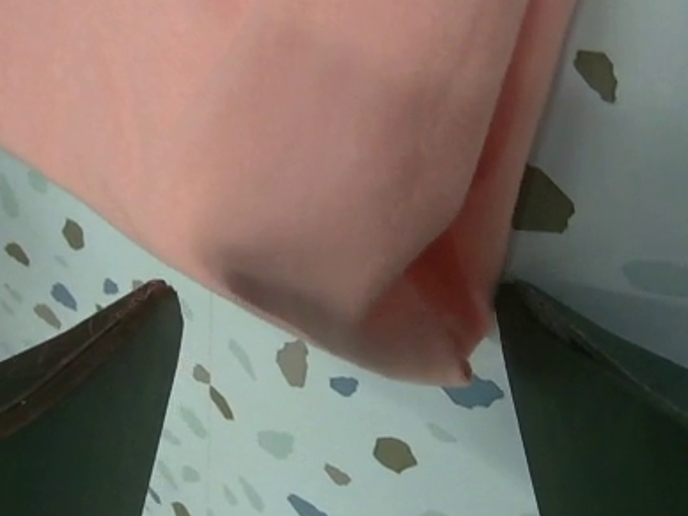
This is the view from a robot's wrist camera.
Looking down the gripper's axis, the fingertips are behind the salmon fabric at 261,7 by 3.3 centimetres.
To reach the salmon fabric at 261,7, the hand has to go left.
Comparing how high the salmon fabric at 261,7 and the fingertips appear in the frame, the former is higher.
